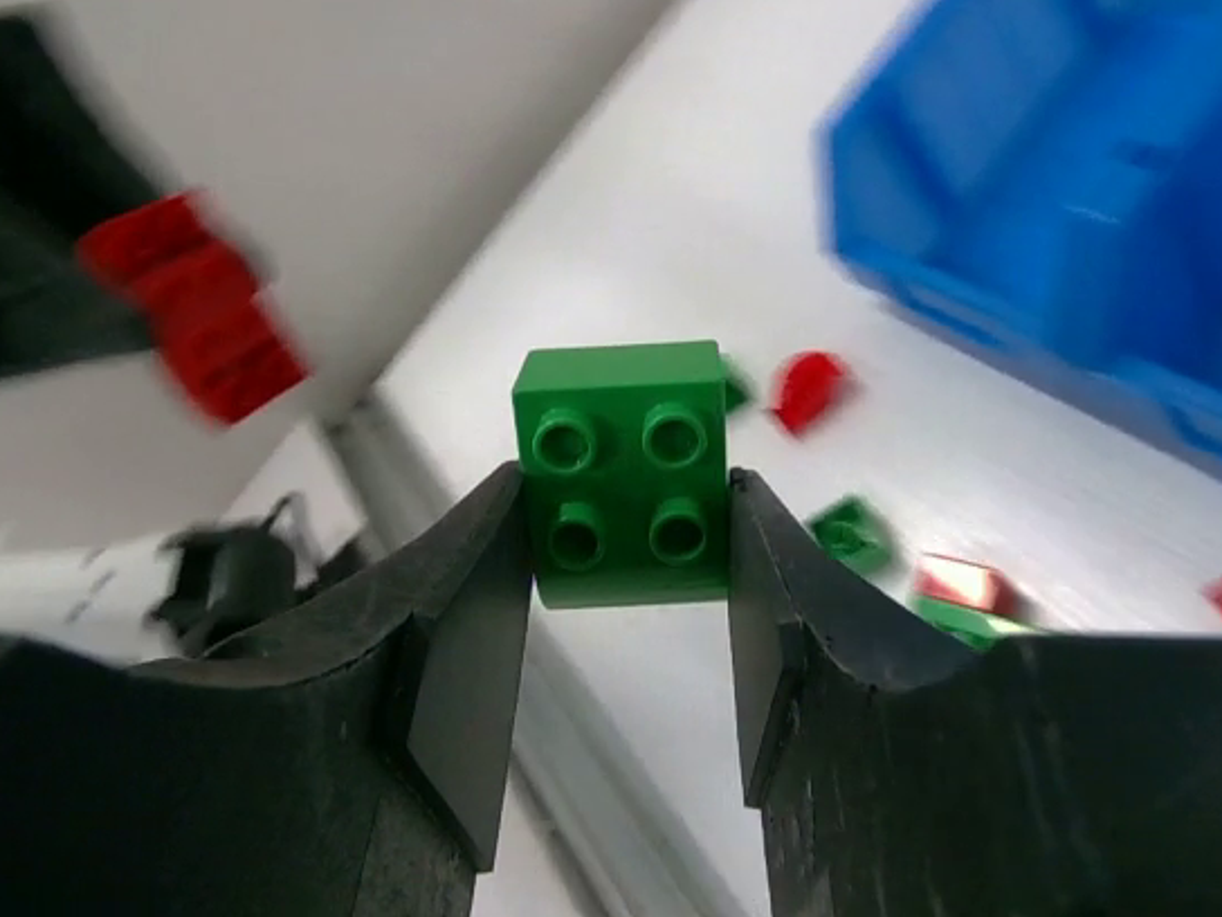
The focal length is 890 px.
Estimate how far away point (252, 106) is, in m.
0.716
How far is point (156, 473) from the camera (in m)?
0.793
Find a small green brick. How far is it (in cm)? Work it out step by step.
Location: (852, 531)
Opposite edges: (832, 507), (882, 570)
Size in pixels = √((882 − 832)² + (570 − 507)²) = 80 px
True size ≈ 3.8 cm
Distance from the camera = focal length × true size / size in pixels = 890 × 3.8 / 80 = 42.3 cm
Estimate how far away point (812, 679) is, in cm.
6.3
